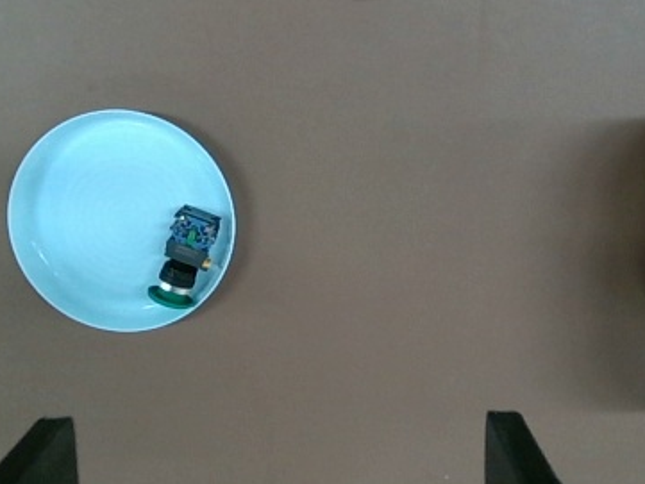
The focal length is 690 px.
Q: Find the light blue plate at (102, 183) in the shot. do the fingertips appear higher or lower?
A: Lower.
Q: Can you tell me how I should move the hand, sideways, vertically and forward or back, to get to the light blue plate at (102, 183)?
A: 17.6 cm left, 1.2 cm up, 40.6 cm forward.
